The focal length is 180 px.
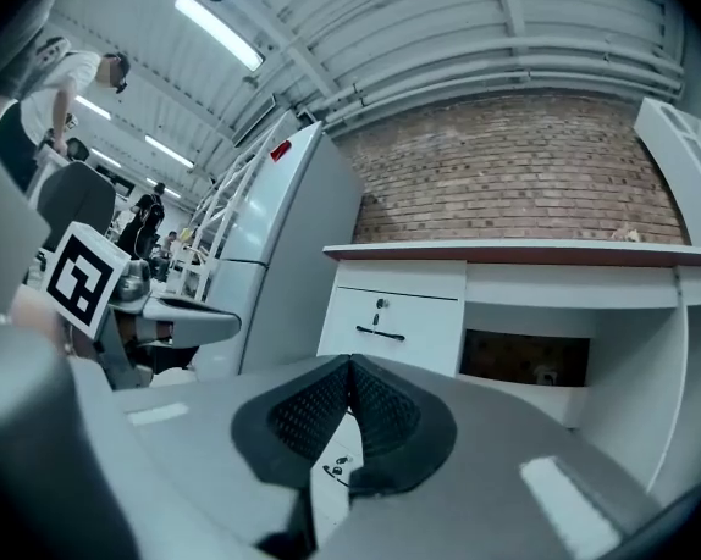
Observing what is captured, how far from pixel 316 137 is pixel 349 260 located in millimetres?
781

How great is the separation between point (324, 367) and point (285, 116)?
5.842 ft

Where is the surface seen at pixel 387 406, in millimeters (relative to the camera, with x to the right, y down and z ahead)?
(17, 59, 76)

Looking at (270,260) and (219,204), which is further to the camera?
(219,204)

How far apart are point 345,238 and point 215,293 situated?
795 millimetres

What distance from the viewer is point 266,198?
2.650 feet

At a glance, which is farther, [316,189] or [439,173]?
[439,173]

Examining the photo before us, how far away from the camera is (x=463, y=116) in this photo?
3.164 ft

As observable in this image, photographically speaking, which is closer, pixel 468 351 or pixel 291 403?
pixel 291 403

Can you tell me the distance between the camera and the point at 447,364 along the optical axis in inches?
11.82

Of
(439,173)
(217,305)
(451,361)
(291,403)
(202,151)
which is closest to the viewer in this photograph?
(291,403)

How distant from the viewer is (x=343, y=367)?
101mm

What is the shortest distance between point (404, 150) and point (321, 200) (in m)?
0.872

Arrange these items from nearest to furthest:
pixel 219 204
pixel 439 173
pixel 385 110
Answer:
pixel 439 173 → pixel 385 110 → pixel 219 204

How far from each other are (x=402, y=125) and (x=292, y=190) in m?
1.341

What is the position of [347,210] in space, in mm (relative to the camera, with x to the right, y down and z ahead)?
(-19, -436, 1103)

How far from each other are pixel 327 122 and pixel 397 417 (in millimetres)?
2359

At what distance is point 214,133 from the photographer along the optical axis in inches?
86.15

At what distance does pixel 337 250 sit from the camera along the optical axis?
1.485ft

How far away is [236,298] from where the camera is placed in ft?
2.237

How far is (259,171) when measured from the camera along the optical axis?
1.031 metres

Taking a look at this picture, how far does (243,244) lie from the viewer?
77.9cm

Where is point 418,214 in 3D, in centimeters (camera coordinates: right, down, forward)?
(40.5, -38.9, 101.4)
